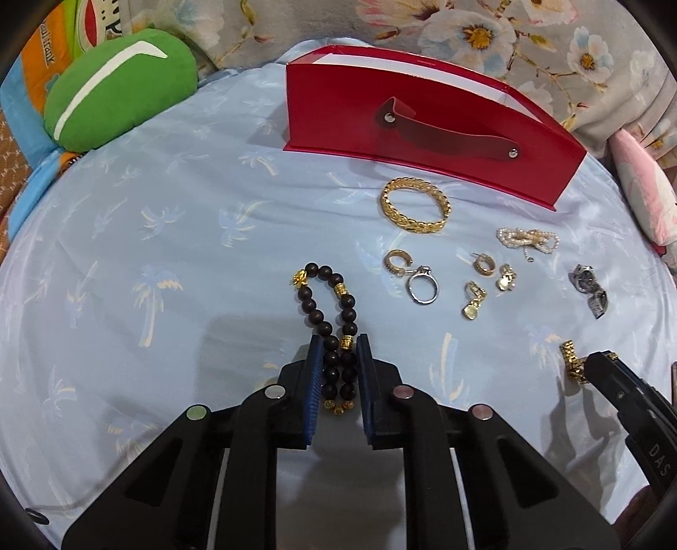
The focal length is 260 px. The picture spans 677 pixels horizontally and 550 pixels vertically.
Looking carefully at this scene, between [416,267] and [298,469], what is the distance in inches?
5.32

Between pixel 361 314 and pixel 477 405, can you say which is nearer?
pixel 477 405

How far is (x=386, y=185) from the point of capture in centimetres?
19.8

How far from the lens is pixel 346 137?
0.738 feet

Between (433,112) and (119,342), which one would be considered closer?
(119,342)

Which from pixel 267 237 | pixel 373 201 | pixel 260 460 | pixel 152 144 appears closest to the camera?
pixel 260 460

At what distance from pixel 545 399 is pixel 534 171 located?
0.23 m

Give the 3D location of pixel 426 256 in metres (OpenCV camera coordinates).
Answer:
(0.060, -0.012, 0.169)

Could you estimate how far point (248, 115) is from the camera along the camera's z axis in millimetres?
295

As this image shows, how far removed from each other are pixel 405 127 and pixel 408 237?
0.09m

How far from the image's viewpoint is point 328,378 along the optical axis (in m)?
0.11

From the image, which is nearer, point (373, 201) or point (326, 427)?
point (326, 427)

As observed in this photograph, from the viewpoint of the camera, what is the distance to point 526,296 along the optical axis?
0.16m

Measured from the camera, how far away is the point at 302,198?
19.4cm

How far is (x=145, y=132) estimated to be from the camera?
0.28 metres

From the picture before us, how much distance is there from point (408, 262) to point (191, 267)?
142 mm

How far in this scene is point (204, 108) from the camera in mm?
314

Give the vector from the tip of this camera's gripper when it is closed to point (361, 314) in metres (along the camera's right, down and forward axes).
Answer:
(0.013, -0.013, 0.011)

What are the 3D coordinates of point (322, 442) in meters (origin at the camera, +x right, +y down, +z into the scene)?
(-0.007, 0.077, 0.102)

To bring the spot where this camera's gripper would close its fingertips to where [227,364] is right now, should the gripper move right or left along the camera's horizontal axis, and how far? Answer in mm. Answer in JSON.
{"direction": "left", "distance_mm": 56}

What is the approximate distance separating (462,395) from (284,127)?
0.32 m

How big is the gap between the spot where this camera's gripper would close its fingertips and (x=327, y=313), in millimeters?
18

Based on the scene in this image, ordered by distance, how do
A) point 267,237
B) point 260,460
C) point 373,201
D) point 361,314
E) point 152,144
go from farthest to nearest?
point 152,144, point 373,201, point 267,237, point 361,314, point 260,460

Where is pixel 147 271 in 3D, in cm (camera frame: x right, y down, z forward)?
(-13.3, -0.2, 14.6)

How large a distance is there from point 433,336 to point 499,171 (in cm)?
20.0

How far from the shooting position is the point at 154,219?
175 millimetres

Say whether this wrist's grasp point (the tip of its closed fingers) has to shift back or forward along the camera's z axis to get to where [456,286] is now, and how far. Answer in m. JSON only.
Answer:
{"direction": "forward", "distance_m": 0.026}
